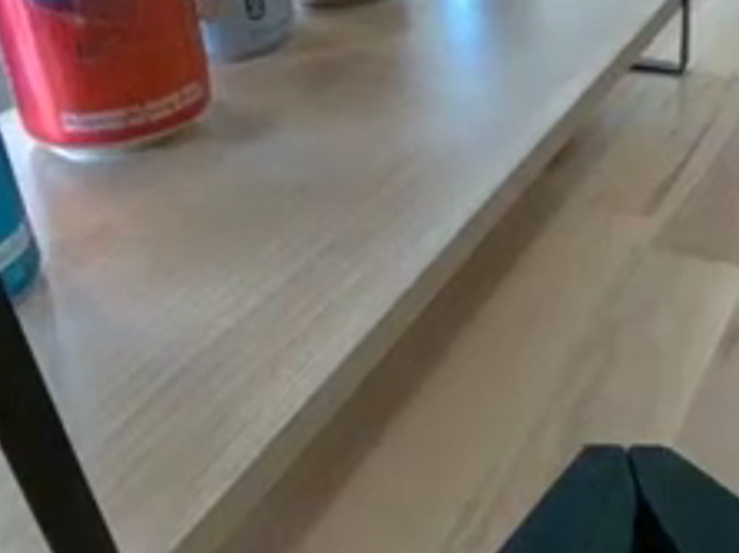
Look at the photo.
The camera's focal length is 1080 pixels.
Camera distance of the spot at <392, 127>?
I'd estimate 38.5 cm.
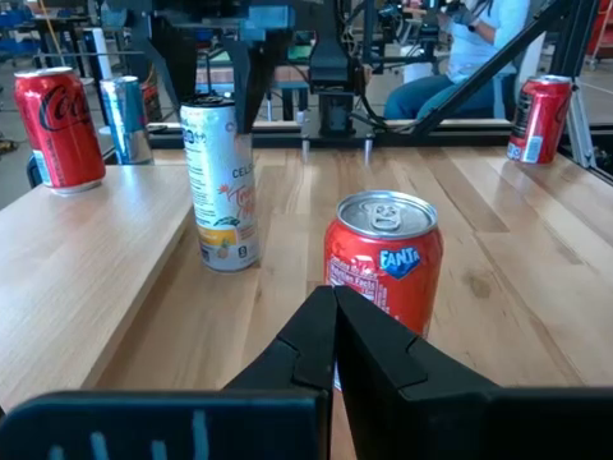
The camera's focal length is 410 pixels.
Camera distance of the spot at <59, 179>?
I'd estimate 43.9 cm.
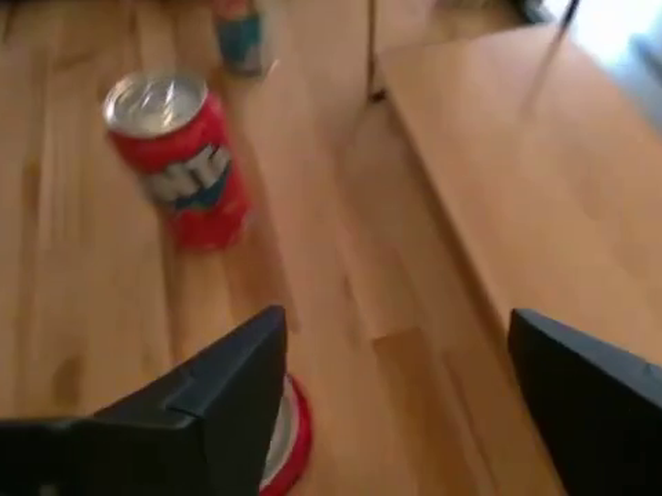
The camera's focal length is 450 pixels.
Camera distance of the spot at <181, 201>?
I'd estimate 28.3 cm.
